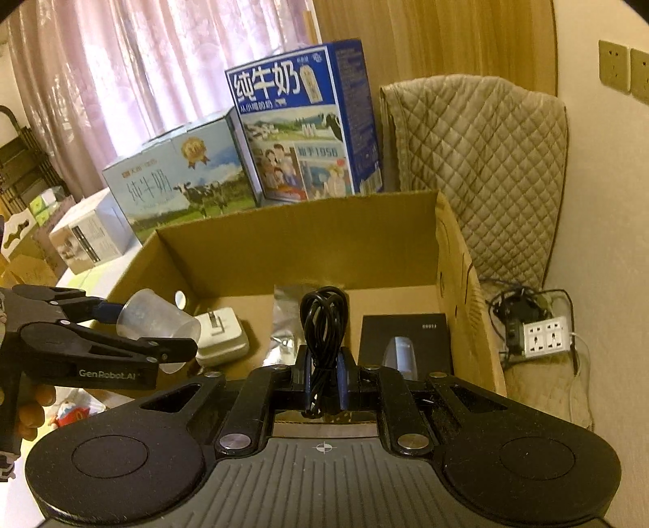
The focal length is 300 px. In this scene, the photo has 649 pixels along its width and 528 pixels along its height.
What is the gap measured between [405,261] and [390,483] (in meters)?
0.297

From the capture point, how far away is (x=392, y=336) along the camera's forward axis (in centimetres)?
26.0

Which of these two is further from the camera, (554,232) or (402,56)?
(554,232)

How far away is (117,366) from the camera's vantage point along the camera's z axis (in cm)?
12.8

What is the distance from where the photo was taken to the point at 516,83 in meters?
0.421

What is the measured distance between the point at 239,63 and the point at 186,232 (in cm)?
118.2

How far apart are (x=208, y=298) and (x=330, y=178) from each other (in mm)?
263

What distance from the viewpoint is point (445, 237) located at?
23.9 cm

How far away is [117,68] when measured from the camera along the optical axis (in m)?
0.954

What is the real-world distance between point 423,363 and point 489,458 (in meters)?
0.196

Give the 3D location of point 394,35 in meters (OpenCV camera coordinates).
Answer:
(0.126, -0.433, 0.395)

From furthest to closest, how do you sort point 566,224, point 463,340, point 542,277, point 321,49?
point 542,277, point 566,224, point 321,49, point 463,340

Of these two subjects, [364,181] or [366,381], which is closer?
[366,381]

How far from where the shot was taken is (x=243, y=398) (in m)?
0.073

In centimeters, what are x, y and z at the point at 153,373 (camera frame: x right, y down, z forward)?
(-9.6, 5.2, 14.8)

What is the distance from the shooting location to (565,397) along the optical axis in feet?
1.501

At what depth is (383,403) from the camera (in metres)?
0.073
